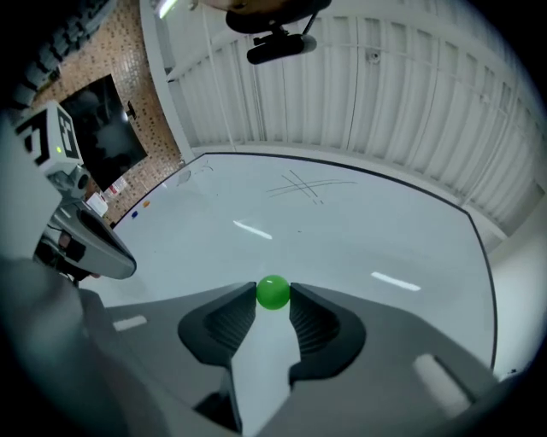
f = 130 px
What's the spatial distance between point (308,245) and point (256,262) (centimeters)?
8.5 centimeters

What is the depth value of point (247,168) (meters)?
I'd estimate 0.393 meters.

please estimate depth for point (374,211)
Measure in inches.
Roughly 8.7 inches.

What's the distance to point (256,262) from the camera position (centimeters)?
I'd estimate 19.0 centimeters.

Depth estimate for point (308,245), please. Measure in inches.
7.8 inches.

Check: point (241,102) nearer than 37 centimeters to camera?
No

